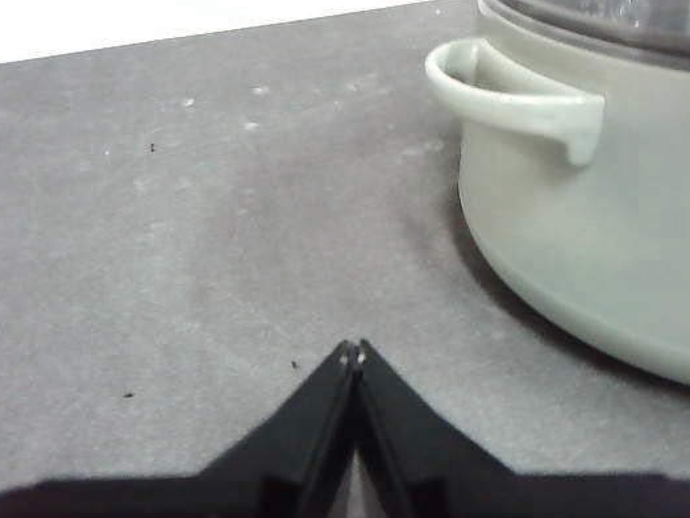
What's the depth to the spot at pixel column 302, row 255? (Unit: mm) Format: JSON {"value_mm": 339}
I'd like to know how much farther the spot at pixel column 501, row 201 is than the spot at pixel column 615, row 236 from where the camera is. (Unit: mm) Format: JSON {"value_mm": 43}
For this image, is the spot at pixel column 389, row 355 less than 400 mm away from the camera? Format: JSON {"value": true}
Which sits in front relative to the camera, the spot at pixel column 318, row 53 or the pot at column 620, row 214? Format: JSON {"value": "pot at column 620, row 214"}
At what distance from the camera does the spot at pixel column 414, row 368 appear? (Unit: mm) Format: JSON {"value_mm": 267}
